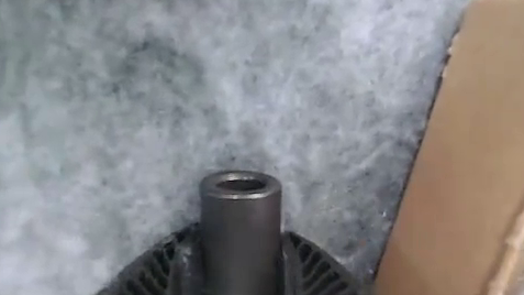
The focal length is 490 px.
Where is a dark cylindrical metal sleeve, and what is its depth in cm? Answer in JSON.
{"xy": [242, 200], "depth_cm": 9.8}
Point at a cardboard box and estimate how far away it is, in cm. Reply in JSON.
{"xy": [515, 155], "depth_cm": 9.3}
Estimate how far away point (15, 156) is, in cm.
9.6
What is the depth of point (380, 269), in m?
0.126
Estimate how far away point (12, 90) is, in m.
0.094
